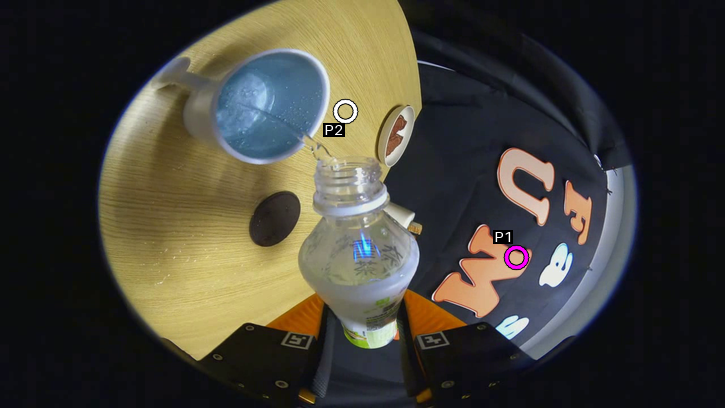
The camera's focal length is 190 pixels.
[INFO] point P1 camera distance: 20.9 in.
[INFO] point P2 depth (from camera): 11.8 in.
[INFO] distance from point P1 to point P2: 31.1 in.
